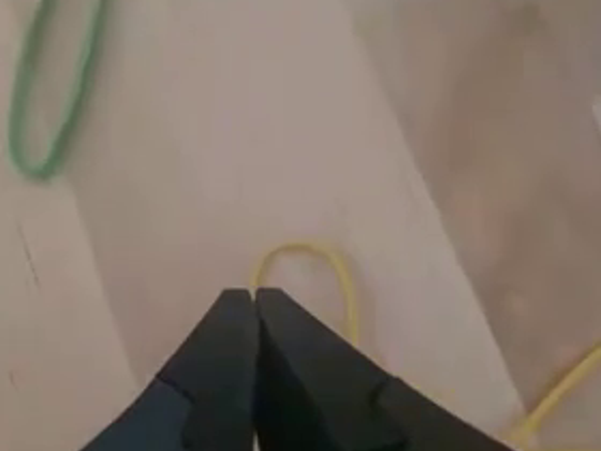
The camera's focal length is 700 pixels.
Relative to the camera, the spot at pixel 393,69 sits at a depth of 0.203 m.
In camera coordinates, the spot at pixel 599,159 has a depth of 0.200 m.
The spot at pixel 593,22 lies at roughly 0.207 m from the camera.
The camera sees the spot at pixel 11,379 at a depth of 0.185 m.
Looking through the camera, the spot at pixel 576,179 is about 0.199 m away.
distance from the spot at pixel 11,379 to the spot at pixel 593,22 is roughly 0.189 m
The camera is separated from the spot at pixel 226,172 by 0.197 m.
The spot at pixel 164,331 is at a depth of 0.189 m.
